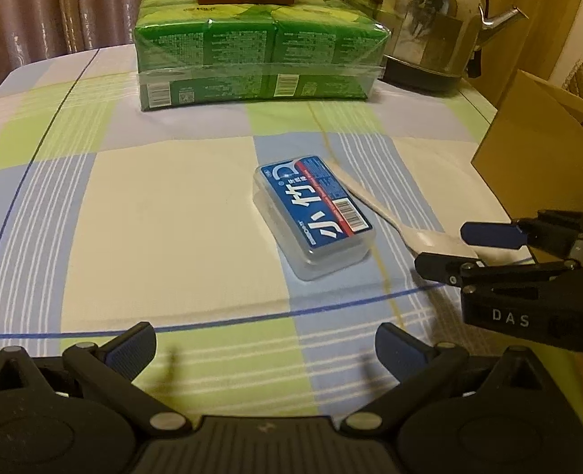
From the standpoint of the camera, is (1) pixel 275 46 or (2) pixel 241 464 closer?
(2) pixel 241 464

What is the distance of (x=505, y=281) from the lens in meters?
0.15

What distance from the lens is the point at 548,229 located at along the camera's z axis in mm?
170

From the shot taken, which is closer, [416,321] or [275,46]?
[416,321]

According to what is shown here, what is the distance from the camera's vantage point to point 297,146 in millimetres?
298

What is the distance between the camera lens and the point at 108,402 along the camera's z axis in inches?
2.53

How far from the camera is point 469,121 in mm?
411

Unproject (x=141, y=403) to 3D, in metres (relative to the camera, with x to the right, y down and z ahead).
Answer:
(-0.033, 0.037, 0.063)

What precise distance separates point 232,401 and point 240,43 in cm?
29.3

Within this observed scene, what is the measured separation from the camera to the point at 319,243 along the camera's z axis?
0.20 meters

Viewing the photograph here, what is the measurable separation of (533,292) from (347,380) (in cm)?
11.3

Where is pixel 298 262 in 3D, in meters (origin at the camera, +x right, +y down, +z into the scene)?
(0.005, 0.016, 0.210)

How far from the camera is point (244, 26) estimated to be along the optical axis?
26.4 centimetres

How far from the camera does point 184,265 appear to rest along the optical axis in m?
0.21

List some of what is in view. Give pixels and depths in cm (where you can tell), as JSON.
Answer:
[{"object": "blue label", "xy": [315, 214], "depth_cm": 20.9}, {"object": "pale spoon", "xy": [381, 210], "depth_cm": 26.3}, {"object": "brown cardboard box", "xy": [552, 151]}, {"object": "green shrink-wrapped pack", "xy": [259, 64], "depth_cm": 29.9}]

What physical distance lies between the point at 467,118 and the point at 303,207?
1.163 feet

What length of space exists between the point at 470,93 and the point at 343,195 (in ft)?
1.44

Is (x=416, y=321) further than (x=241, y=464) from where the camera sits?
Yes
